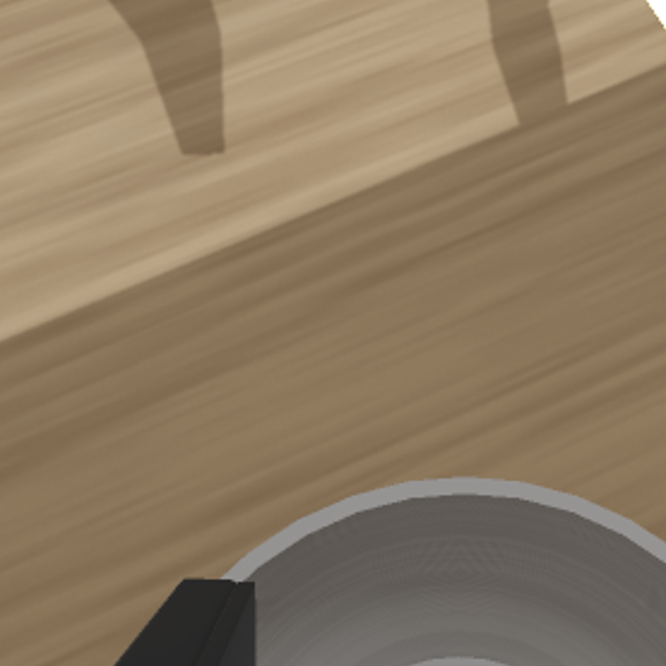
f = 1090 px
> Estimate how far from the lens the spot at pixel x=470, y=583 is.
8.0 in
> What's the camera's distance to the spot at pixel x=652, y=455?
8.9 in
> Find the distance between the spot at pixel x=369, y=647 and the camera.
8.1 in
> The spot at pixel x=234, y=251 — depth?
9.9 in
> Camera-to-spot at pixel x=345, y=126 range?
10.3 in
